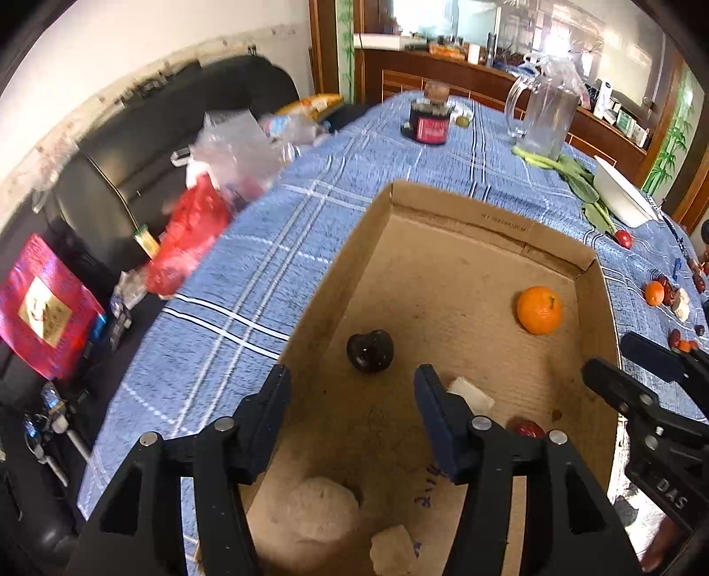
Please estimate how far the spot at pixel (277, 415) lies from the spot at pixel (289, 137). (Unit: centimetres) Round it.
90 cm
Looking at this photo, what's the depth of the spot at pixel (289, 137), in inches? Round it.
30 in
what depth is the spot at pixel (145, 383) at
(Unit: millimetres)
143 mm
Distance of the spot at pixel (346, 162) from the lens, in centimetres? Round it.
28 cm
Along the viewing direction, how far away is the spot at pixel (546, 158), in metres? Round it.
0.31 m
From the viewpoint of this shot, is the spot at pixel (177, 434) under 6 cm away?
nope
